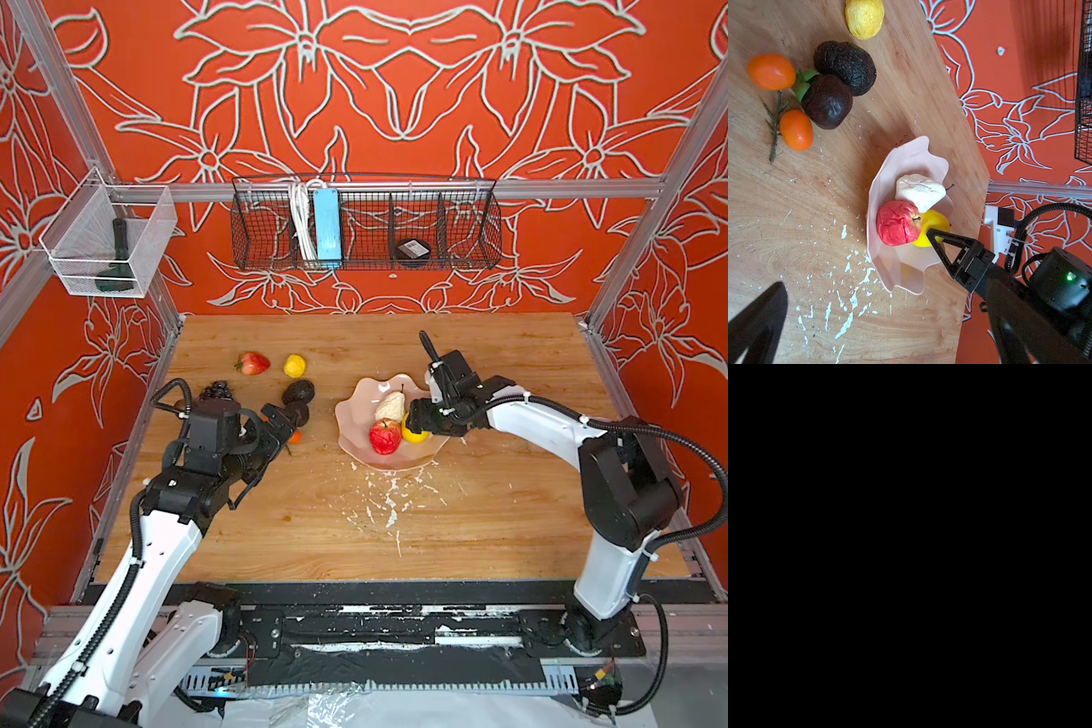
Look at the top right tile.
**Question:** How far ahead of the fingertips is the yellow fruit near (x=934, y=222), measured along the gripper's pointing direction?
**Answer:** Something like 23.8 centimeters.

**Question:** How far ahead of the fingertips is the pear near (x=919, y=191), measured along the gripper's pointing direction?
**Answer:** Something like 24.3 centimeters.

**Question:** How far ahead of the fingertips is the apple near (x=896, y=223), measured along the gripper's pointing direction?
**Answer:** Something like 19.1 centimeters.

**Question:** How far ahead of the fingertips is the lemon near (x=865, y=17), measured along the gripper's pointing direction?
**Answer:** Something like 27.9 centimeters.

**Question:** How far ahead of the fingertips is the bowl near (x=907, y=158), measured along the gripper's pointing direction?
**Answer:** Something like 29.3 centimeters.

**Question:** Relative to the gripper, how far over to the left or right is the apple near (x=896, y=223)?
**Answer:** 2.0 centimeters to the right, approximately.

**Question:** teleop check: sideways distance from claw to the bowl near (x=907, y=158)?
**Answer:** Roughly 4.5 centimeters to the right.

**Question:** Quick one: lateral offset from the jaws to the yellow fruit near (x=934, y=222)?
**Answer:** 9.4 centimeters to the right to line up with the yellow fruit near (x=934, y=222).

